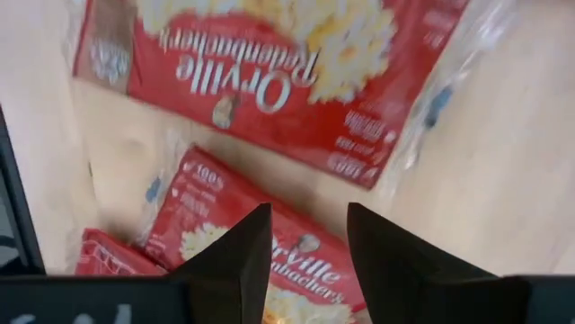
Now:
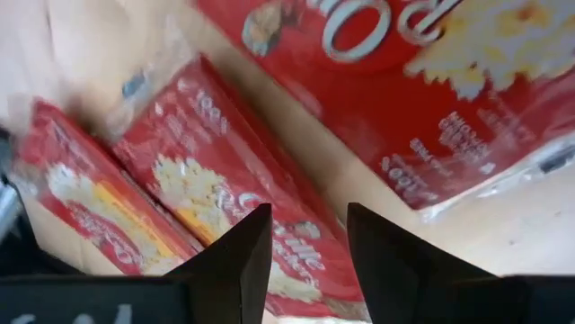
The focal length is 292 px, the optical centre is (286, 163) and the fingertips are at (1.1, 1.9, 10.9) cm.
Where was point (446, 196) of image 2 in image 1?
[378, 168]
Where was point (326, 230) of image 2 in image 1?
[326, 239]
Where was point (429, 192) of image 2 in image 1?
[368, 170]
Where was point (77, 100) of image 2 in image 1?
[112, 222]
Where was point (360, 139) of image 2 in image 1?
[308, 153]
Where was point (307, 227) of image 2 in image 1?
[308, 240]
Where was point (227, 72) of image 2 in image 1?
[215, 152]
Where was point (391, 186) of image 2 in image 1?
[345, 178]
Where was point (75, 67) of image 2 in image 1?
[109, 196]
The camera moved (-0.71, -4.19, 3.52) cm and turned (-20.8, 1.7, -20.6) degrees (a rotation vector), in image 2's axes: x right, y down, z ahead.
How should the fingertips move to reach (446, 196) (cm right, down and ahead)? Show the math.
In image 1: (378, 168)
Lens distortion: small
Corrected for the turn = (378, 168) rotated by (20.8, -1.7, 20.6) degrees = (384, 93)
Disparity in y = 93 - 196 = -103 px
Pixels from centre = 93 - 163 = -70 px
Depth = (focal length × move down - pixels from centre × move ahead) / disparity = (292 × (-4.19) - (-70) × 3.52) / (-103) = (-1223.48 - (-246.4)) / (-103) = -977.08 / (-103) = 9.5 cm
Right of the camera = (x - centre x) × depth / focal length = (446 - 286) × 9.5 / 292 = 5.2 cm
Down from the camera = (y - centre y) × depth / focal length = (196 - 163) × 9.5 / 292 = 1.1 cm
Offset = (right, down, depth) - fingertips = (5.2, 1.1, 9.5) - (1.1, 1.9, 10.9) = (4.1, -0.8, -1.4) cm
Is that point where the fingertips would close? maybe
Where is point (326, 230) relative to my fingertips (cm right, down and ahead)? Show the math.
In image 1: (326, 239)
Lens distortion: small
Corrected for the turn = (326, 239) rotated by (20.8, -1.7, 20.6) degrees = (307, 141)
Disparity in y = 141 - 230 = -89 px
Pixels from centre = 141 - 163 = -22 px
Depth = (focal length × move down - pixels from centre × move ahead) / disparity = (292 × (-4.19) - (-22) × 3.52) / (-89) = (-1223.48 - (-77.44)) / (-89) = -1146.04 / (-89) = 12.9 cm
Right of the camera = (x - centre x) × depth / focal length = (326 - 286) × 12.9 / 292 = 1.8 cm
Down from the camera = (y - centre y) × depth / focal length = (230 - 163) × 12.9 / 292 = 3.0 cm
Offset = (right, down, depth) - fingertips = (1.8, 3.0, 12.9) - (1.1, 1.9, 10.9) = (0.7, 1.1, 2.0) cm
Is that point where the fingertips would close? maybe
